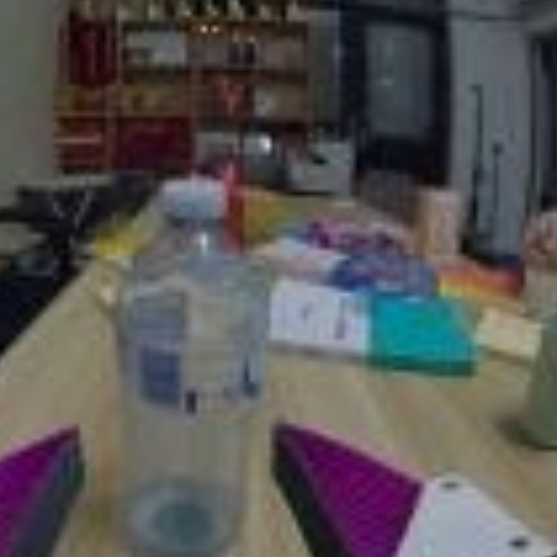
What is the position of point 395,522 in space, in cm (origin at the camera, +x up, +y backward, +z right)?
(-5.6, -9.5, 3.0)

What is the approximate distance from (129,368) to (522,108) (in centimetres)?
448.6

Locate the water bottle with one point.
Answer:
(188, 405)

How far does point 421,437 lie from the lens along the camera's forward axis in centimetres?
38.4

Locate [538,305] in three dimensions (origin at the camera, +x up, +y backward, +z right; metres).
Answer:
(-0.048, -0.662, 0.428)

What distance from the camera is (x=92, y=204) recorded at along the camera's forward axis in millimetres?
2756

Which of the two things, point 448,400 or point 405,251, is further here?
point 405,251

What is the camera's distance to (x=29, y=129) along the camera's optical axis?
8.265 ft

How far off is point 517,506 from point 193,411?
0.896 feet

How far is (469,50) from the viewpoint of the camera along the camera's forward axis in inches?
135.45

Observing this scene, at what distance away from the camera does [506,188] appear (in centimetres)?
387.8

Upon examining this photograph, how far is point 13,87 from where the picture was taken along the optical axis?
2.231m

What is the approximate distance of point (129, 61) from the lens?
3018mm

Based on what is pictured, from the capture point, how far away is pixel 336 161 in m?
3.564

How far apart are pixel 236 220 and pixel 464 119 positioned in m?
3.456

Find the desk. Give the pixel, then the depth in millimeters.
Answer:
(92, 379), 430 millimeters

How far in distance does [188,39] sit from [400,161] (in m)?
1.953

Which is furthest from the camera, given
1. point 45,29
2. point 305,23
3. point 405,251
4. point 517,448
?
point 305,23

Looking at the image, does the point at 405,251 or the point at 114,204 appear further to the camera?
the point at 114,204
